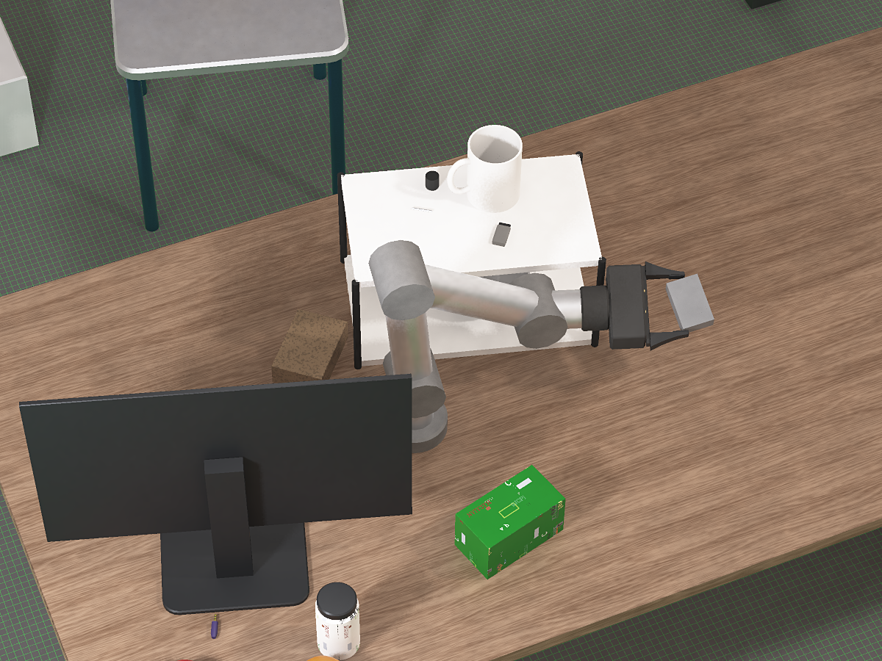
Can you estimate how far the monitor at x=224, y=477 is from the plug at x=501, y=234? Measure in meters. A rough figure will do. Leave out the unit.
Answer:
0.6
Which one is more distant from the lens: the spot at x=230, y=206 or the plug at x=501, y=234?
Answer:
spot at x=230, y=206
Checking: how far is the box at x=309, y=348 from the spot at x=411, y=249? Measure in meters. A rough figure will do. Leave out the unit.
Answer:
0.4
The box at x=309, y=348 — depth? Measure in meters. A rough figure will do. Leave out the unit.
Answer:
3.9
If you measured straight from the spot at x=509, y=214 to the spot at x=552, y=513 with a ruler, what would you get? Measure in meters. A rough figure will do. Leave out the unit.
Answer:
0.5
At what distance from the camera does the spot at x=552, y=513 appear? Measure in meters. A rough figure will do. Leave out the unit.
Answer:
3.7
